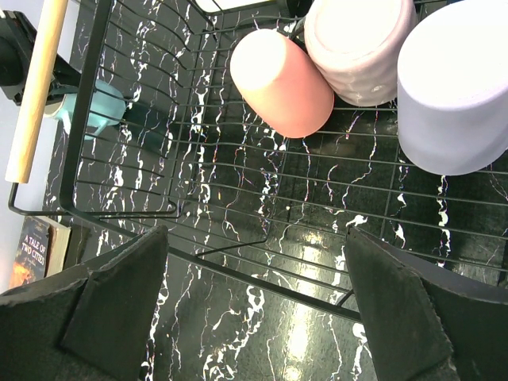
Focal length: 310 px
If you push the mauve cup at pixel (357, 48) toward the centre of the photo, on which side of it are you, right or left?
right

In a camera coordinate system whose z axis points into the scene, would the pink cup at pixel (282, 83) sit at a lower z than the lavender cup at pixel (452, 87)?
no

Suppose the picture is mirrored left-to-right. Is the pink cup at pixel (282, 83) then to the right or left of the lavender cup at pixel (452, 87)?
right

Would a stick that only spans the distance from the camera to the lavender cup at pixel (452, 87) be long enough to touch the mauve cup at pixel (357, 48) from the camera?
no

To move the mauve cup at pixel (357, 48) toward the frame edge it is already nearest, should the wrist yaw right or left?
left

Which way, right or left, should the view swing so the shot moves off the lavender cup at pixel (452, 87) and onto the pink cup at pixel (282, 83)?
left

